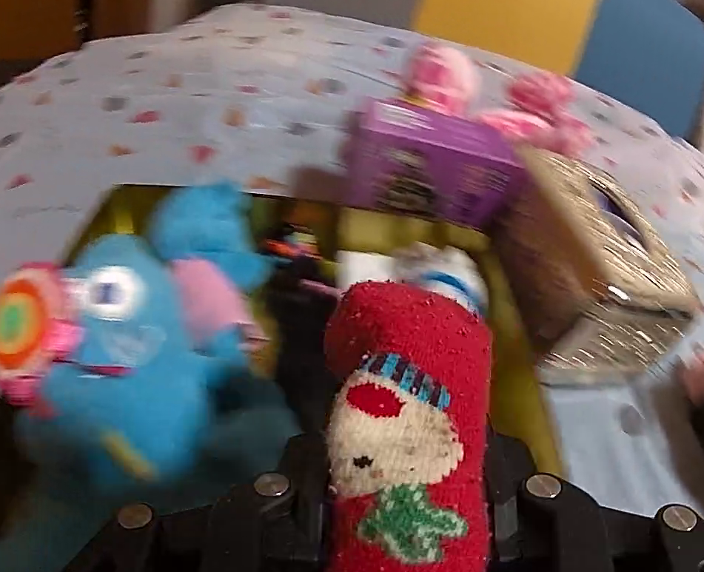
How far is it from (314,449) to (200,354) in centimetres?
15.2

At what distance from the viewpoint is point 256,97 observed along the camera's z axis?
501mm

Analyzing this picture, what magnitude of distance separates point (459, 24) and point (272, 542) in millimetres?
1040

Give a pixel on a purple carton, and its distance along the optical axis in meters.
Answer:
[429,161], 0.309 meters

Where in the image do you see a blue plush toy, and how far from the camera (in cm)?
(141, 354), 18.4 cm

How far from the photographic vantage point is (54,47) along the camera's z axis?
0.844m

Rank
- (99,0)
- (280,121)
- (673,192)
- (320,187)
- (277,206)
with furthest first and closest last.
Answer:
(99,0), (673,192), (280,121), (320,187), (277,206)

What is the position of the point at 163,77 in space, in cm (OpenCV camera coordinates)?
(-25.4, -27.0, 52.0)

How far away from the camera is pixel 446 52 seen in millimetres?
383

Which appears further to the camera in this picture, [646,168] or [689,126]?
[689,126]

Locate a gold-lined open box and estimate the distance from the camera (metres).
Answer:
(538,415), 0.225 metres

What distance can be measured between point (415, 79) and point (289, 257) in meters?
0.223

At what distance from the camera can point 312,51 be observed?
63.6 centimetres

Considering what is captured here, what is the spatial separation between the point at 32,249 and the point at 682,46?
1277 mm

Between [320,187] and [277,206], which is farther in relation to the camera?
[320,187]

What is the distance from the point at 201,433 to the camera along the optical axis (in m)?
0.179

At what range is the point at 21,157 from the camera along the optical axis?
373mm

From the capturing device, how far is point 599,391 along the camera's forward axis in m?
0.307

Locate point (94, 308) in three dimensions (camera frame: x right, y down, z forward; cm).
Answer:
(-12.1, 1.1, 18.9)

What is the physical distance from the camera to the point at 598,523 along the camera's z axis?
0.060m
